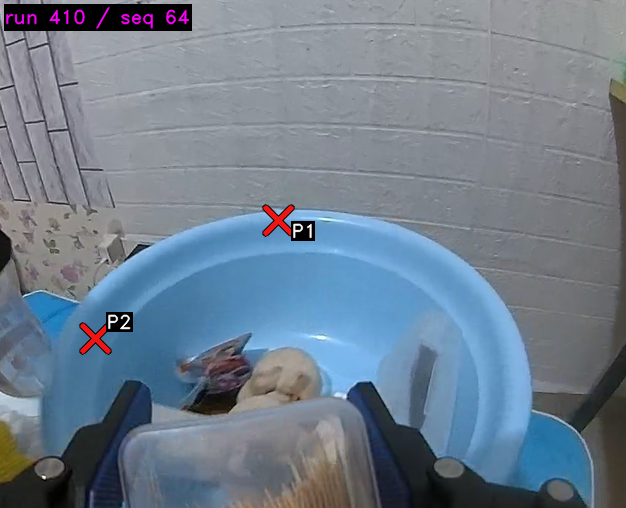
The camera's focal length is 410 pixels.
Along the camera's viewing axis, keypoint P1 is 30 cm out.
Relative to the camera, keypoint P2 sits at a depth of 21 cm.
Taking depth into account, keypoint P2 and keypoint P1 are 15 cm apart.
